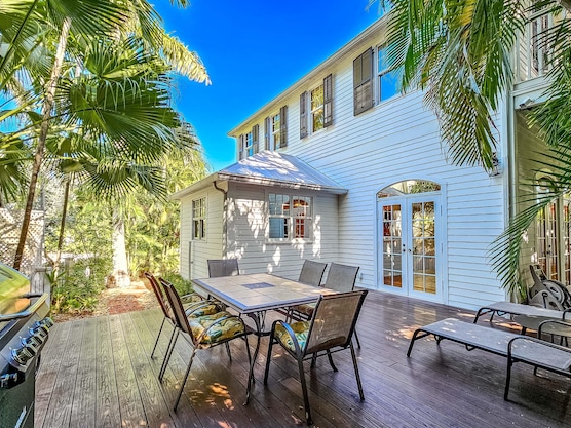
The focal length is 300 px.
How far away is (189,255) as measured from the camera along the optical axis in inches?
353

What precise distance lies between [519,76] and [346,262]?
5427mm

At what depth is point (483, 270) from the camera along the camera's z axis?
5.16m

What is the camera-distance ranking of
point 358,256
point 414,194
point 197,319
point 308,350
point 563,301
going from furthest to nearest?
point 358,256 → point 414,194 → point 563,301 → point 197,319 → point 308,350

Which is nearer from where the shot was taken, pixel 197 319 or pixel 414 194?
pixel 197 319

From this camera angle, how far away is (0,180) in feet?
14.1

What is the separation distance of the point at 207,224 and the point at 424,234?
511cm

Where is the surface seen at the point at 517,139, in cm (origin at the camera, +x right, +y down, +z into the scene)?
(408, -132, 497)

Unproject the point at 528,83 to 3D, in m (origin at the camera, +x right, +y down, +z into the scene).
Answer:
(4.12, -2.21, 4.74)

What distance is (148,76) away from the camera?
3.45 metres

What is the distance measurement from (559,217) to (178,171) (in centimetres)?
1098

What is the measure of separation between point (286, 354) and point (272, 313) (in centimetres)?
167

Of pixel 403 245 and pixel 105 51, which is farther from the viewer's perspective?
pixel 403 245

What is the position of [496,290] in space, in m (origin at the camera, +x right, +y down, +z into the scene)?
(3.63, 1.32, 4.98)

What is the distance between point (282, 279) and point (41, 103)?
386 centimetres

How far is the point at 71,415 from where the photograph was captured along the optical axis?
262 cm

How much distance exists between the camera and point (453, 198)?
5604 mm

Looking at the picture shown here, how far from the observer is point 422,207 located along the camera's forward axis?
619cm

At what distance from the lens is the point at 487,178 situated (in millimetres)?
5117

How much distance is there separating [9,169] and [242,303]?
3920 mm

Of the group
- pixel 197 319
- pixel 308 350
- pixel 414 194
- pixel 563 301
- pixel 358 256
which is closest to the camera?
pixel 308 350

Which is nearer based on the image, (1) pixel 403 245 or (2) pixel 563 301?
(2) pixel 563 301

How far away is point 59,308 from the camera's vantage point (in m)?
5.77
